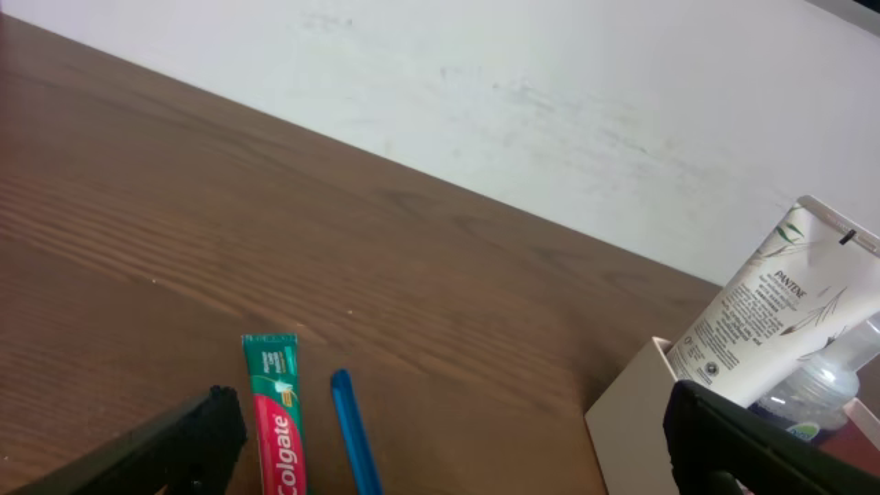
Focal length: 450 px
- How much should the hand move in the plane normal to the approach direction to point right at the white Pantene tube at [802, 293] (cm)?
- 19.7 centimetres to the right; 5.6 centimetres down.
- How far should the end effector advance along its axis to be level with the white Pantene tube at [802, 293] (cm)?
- 13.6 centimetres.
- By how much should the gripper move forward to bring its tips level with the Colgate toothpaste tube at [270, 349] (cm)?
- 15.5 centimetres.
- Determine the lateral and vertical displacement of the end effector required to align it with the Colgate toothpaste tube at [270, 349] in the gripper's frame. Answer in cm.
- 11.0 centimetres to the left; 11.0 centimetres down.
